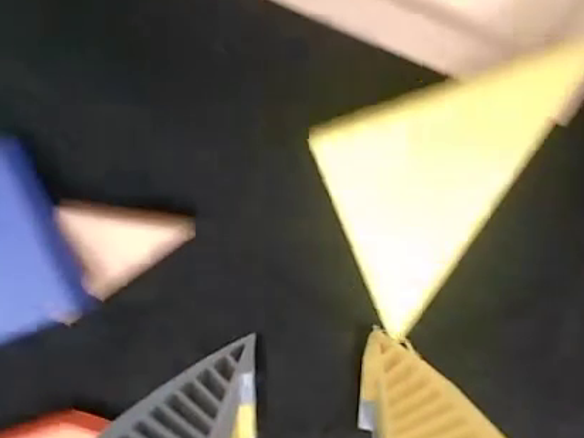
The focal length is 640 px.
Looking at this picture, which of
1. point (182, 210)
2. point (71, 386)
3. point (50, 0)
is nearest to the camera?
point (50, 0)

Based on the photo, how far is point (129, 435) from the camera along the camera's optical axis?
96mm

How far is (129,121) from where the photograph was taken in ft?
0.54

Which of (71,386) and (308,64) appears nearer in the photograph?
(308,64)

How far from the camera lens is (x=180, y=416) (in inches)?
4.19

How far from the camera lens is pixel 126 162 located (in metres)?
0.17

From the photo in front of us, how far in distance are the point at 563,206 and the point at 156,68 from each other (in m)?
0.11

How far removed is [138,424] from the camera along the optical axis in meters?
0.10

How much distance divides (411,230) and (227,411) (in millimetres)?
81

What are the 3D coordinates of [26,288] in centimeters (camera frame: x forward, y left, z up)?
(17.4, 7.2, -1.9)

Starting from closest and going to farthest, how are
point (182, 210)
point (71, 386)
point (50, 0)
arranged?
point (50, 0)
point (182, 210)
point (71, 386)

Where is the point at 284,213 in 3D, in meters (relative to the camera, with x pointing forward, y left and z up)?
(0.175, 0.002, 0.002)

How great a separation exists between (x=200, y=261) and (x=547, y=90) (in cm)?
9.9

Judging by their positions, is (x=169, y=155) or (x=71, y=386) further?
(x=71, y=386)

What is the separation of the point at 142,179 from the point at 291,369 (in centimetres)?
7.4

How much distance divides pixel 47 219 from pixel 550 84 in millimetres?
128

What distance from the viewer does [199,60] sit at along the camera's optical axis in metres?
0.16

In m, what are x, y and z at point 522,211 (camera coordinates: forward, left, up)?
(0.179, -0.064, 0.002)

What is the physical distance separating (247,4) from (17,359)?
0.400 ft

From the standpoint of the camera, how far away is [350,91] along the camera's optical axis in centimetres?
16.3

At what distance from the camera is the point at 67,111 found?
162 mm

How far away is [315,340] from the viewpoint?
194 millimetres

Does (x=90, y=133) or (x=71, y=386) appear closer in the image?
(x=90, y=133)
